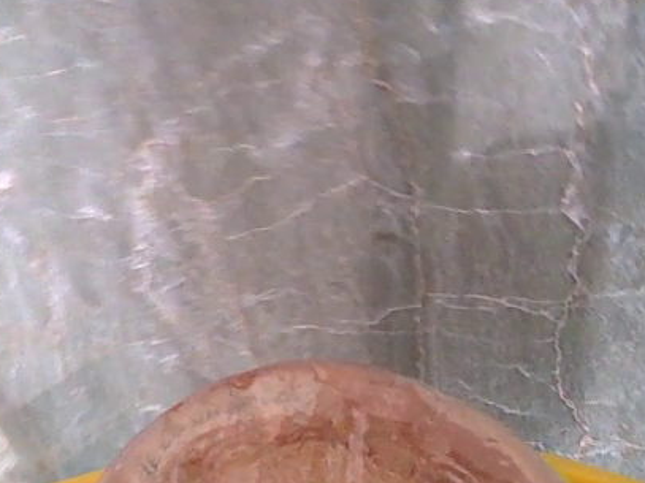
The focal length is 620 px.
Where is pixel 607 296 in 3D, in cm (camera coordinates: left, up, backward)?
(-5.3, -1.0, -11.4)

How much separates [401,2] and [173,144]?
2.69 inches

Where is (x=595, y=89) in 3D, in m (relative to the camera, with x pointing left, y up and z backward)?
(-0.047, 0.026, -0.105)

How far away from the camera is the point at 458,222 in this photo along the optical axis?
0.12 m

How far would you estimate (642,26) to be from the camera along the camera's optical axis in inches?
3.90

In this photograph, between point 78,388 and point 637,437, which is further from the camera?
point 78,388

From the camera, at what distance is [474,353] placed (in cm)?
13.1

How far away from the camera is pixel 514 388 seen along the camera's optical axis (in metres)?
0.13

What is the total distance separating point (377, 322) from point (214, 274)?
4.7 cm

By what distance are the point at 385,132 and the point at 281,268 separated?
1.73 inches

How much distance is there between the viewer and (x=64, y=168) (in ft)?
0.59

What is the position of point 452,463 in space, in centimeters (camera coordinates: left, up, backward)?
(-1.4, -2.3, -6.4)

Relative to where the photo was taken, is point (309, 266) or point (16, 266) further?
point (16, 266)

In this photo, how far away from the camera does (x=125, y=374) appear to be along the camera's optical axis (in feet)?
0.63

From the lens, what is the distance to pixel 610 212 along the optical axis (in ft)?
0.36

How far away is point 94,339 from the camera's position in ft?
0.64

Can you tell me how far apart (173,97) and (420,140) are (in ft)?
0.21

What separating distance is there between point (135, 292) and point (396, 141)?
0.309 feet

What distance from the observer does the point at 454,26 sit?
0.374ft

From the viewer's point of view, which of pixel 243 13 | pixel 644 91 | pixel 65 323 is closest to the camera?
pixel 644 91

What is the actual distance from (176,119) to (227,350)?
0.06 m

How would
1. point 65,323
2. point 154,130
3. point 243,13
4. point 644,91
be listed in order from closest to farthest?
1. point 644,91
2. point 243,13
3. point 154,130
4. point 65,323

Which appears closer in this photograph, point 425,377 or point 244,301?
point 425,377
